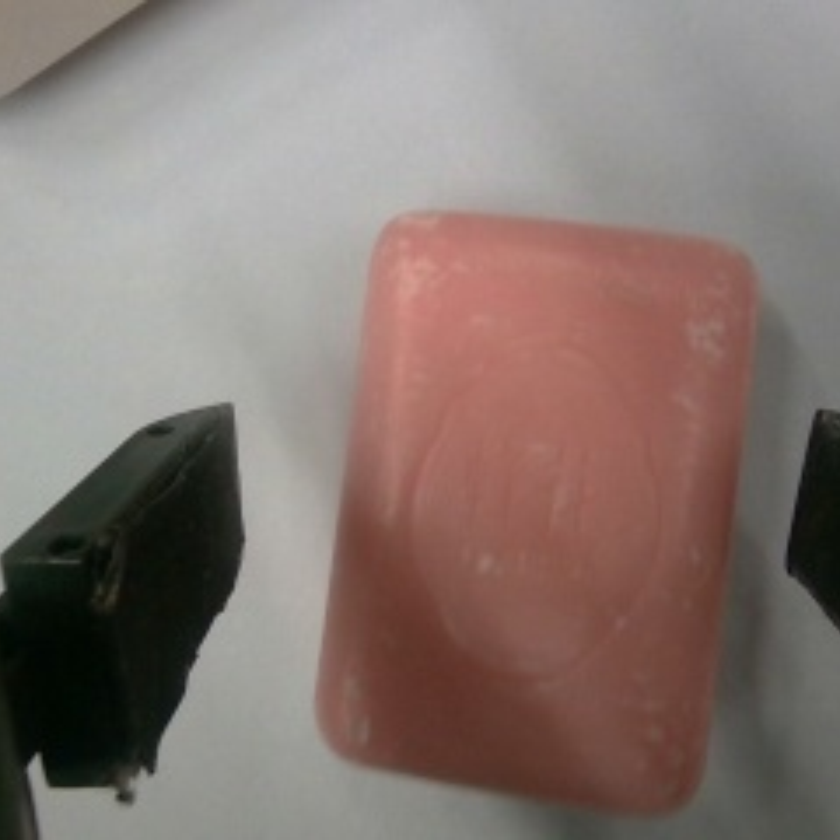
From one end to the other, the pink soap at column 519, row 638 is roughly 73 mm.
The pink soap at column 519, row 638 measures 50 mm across.
